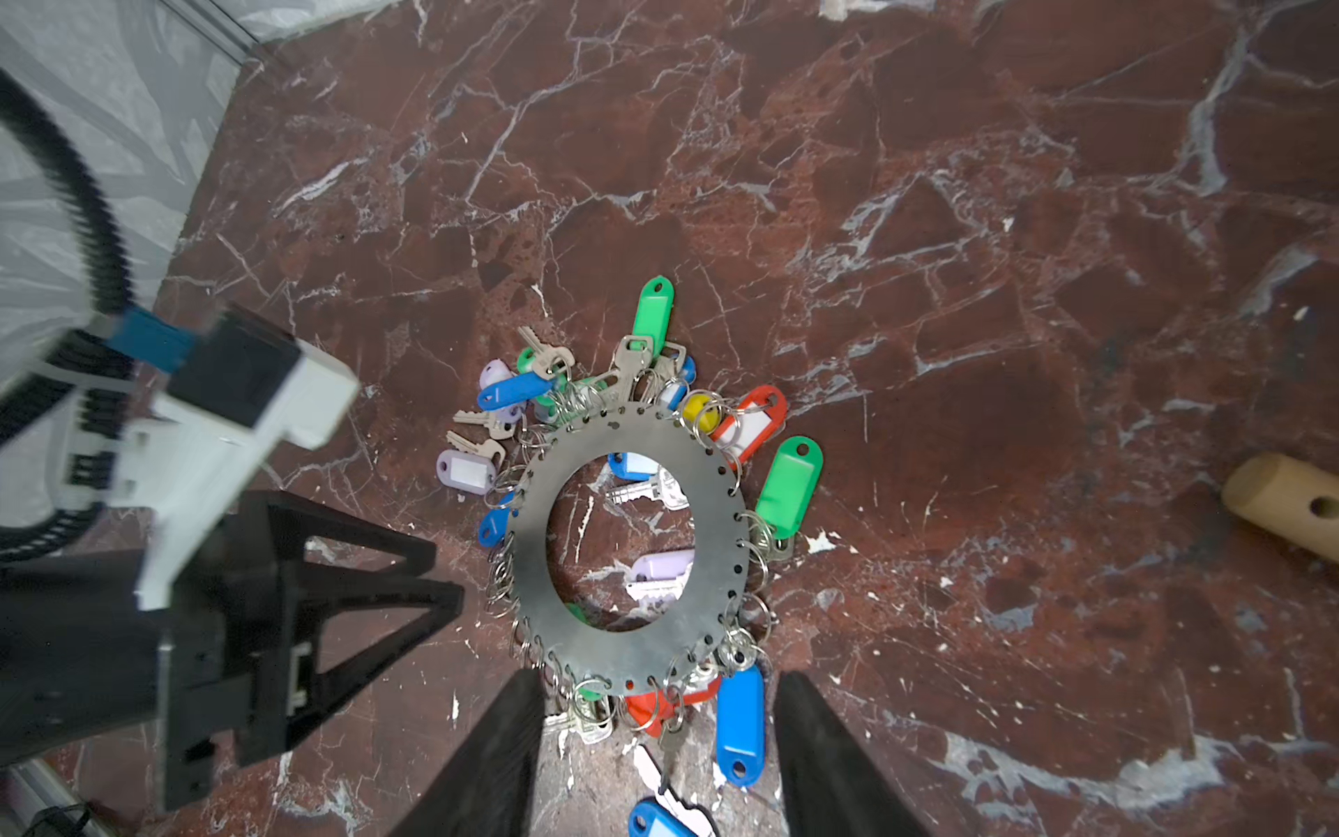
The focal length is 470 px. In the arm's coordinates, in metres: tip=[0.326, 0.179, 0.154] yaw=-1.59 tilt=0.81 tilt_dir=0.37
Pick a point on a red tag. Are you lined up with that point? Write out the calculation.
Red tag: at (754, 420)
Going straight down, the gripper lands at: (762, 613)
Offset right in the image: about 0.002 m
Offset up in the image: about 0.087 m
Image right, in the arm's axes = (cos(yaw), sin(yaw)) = (cos(-1.59), sin(-1.59)) = (-0.019, -1.000)
Image up, in the arm's axes = (-sin(yaw), cos(yaw)) = (1.000, -0.019)
Move = offset right * image right + offset up * image up = 0.002 * (-0.019, -1.000) + 0.087 * (1.000, -0.019) = (0.087, -0.004) m
Goal = tip + move = (0.326, 0.179) + (0.087, -0.004) = (0.413, 0.175) m
Length of the move = sqrt(0.087^2 + (-0.004)^2) = 0.087 m
Lined up (within 0.02 m)? 0.087 >= 0.02, so no
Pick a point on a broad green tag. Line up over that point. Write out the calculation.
Broad green tag: at (790, 482)
Going straight down, the gripper lands at: (762, 613)
Offset right in the image: about 0.018 m
Offset up in the image: about 0.057 m
Image right, in the arm's axes = (cos(yaw), sin(yaw)) = (cos(-1.59), sin(-1.59)) = (-0.019, -1.000)
Image up, in the arm's axes = (-sin(yaw), cos(yaw)) = (1.000, -0.019)
Move = offset right * image right + offset up * image up = 0.018 * (-0.019, -1.000) + 0.057 * (1.000, -0.019) = (0.057, -0.019) m
Goal = tip + move = (0.326, 0.179) + (0.057, -0.019) = (0.383, 0.160) m
Length of the move = sqrt(0.057^2 + (-0.019)^2) = 0.060 m
Lined up to begin with (within 0.02 m)? 0.060 >= 0.02, so no
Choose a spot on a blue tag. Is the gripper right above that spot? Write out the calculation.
Blue tag: at (740, 724)
Going straight down, the gripper lands at: (762, 613)
Offset right in the image: about -0.012 m
Offset up in the image: about -0.043 m
Image right, in the arm's axes = (cos(yaw), sin(yaw)) = (cos(-1.59), sin(-1.59)) = (-0.019, -1.000)
Image up, in the arm's axes = (-sin(yaw), cos(yaw)) = (1.000, -0.019)
Move = offset right * image right + offset up * image up = -0.012 * (-0.019, -1.000) + (-0.043) * (1.000, -0.019) = (-0.043, 0.013) m
Goal = tip + move = (0.326, 0.179) + (-0.043, 0.013) = (0.283, 0.192) m
Length of the move = sqrt((-0.043)^2 + 0.013^2) = 0.045 m
Lined up (within 0.02 m)? 0.045 >= 0.02, so no
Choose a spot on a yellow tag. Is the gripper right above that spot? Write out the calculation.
Yellow tag: at (701, 410)
Going straight down, the gripper lands at: (762, 613)
Offset right in the image: about -0.025 m
Offset up in the image: about 0.096 m
Image right, in the arm's axes = (cos(yaw), sin(yaw)) = (cos(-1.59), sin(-1.59)) = (-0.019, -1.000)
Image up, in the arm's axes = (-sin(yaw), cos(yaw)) = (1.000, -0.019)
Move = offset right * image right + offset up * image up = -0.025 * (-0.019, -1.000) + 0.096 * (1.000, -0.019) = (0.096, 0.023) m
Goal = tip + move = (0.326, 0.179) + (0.096, 0.023) = (0.422, 0.202) m
Length of the move = sqrt(0.096^2 + 0.023^2) = 0.099 m
Lined up (within 0.02 m)? 0.099 >= 0.02, so no
